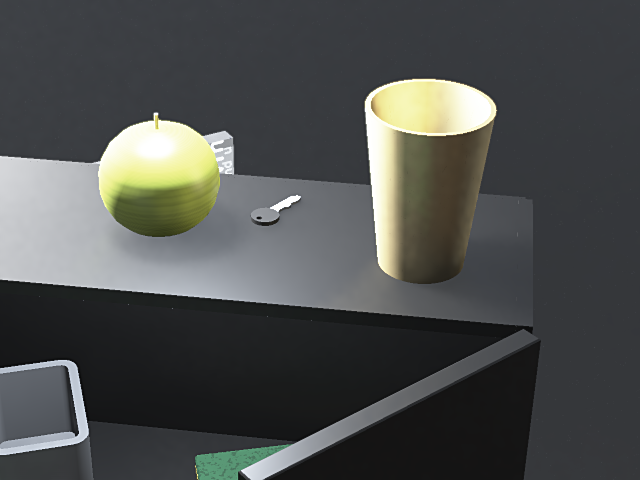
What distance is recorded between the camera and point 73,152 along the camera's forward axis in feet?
14.094

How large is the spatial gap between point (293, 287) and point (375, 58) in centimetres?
425.9

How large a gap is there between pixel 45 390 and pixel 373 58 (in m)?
4.083

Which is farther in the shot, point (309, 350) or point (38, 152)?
point (38, 152)

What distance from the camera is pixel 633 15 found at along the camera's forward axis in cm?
541.1

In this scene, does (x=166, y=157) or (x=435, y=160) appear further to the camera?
(x=166, y=157)

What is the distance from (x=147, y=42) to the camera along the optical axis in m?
5.092

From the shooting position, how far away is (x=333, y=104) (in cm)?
463.8

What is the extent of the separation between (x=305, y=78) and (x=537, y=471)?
2217mm

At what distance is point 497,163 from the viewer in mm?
4274

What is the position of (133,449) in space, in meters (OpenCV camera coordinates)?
(-0.145, 0.162, 1.022)

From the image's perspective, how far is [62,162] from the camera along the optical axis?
3.061 ft

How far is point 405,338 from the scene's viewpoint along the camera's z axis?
0.968m

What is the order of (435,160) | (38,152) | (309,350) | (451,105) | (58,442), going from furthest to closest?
(38,152) → (309,350) → (58,442) → (451,105) → (435,160)

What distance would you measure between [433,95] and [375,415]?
216 mm

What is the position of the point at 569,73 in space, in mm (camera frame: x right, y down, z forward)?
(928, -619, 4898)

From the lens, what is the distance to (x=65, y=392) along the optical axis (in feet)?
3.327

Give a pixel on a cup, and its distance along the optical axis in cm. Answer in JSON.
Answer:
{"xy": [426, 174], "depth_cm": 75.5}
